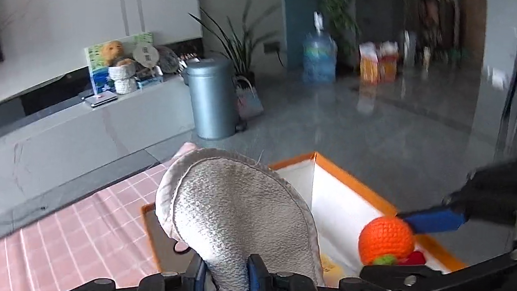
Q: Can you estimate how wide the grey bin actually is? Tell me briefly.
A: About 228 millimetres, judging by the image.
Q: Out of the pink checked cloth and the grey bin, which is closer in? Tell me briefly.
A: The pink checked cloth is nearer.
